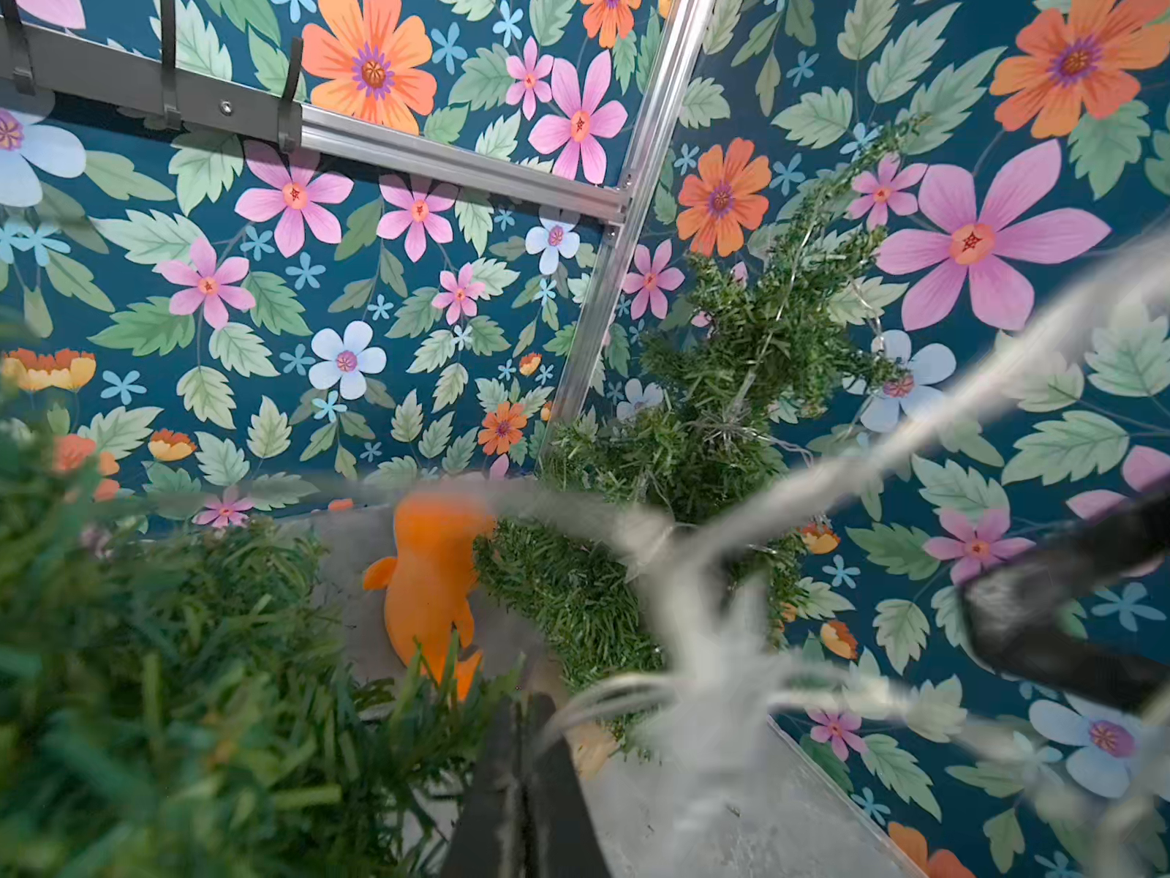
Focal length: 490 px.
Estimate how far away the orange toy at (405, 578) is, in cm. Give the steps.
Real size ≈ 10.4 cm
Opposite edges: (366, 571), (470, 591)
Size in pixels = √((470 - 366)² + (591 - 571)²) = 106 px
Depth = focal length × real size / size in pixels = 490 × 10.4 / 106 = 48.1 cm
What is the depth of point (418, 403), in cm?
63.4
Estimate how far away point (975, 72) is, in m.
0.395
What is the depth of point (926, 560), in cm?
46.2
